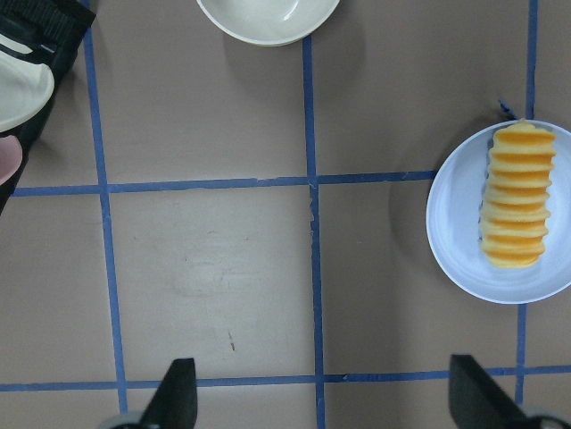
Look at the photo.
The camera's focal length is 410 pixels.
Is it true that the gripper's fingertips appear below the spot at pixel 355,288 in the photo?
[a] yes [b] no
a
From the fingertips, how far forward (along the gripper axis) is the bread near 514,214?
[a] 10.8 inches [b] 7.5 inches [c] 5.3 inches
a
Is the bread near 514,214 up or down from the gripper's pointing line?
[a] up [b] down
a
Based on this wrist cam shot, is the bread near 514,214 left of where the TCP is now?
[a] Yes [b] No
b
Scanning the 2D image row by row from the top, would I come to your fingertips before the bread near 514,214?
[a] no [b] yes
a
